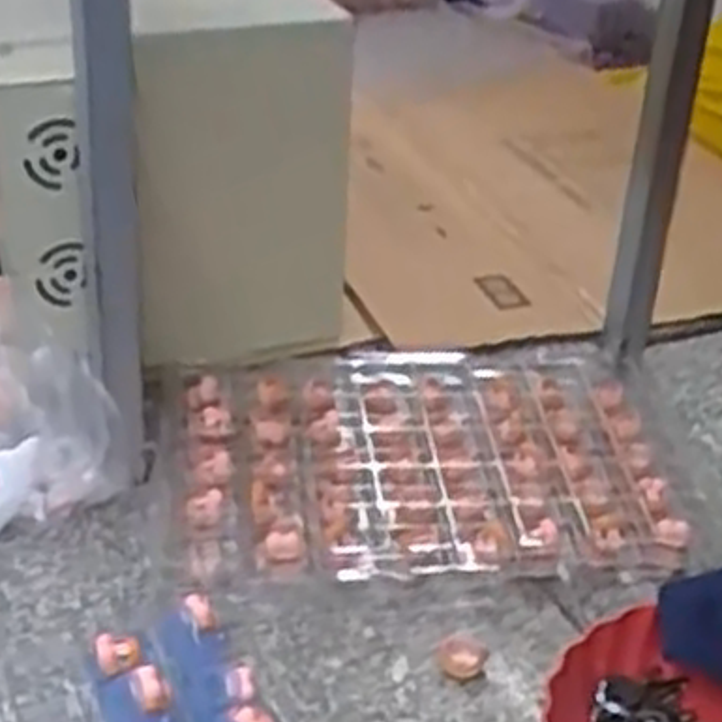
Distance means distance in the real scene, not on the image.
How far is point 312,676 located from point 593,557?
8.50 inches

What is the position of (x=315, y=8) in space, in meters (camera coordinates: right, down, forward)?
(-0.034, -0.272, 1.070)

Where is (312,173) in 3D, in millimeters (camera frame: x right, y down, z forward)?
(-41, -158, 1162)

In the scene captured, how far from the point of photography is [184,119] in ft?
3.520

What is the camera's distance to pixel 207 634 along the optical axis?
2.646 feet

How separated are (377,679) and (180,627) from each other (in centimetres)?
13.1

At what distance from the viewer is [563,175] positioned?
1627 millimetres

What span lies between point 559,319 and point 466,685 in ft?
1.572

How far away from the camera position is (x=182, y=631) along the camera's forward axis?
802mm

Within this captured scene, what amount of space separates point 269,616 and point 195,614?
74 mm

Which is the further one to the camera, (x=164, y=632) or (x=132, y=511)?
(x=132, y=511)

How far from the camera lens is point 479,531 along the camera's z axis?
921 millimetres

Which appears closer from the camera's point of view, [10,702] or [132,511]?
[10,702]

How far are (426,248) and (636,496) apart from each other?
19.49 inches

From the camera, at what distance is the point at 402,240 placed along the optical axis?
1.410 metres

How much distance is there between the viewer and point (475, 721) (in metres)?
0.810

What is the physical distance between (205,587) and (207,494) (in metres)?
0.096

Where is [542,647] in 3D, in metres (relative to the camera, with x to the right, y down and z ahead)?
(0.121, 0.190, 0.871)

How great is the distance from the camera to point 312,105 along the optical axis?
1.106 m

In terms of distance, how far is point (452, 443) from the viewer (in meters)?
1.018

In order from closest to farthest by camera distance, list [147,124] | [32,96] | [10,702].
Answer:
[10,702], [32,96], [147,124]

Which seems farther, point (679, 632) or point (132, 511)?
point (132, 511)

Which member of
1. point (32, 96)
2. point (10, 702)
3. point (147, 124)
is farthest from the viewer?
point (147, 124)
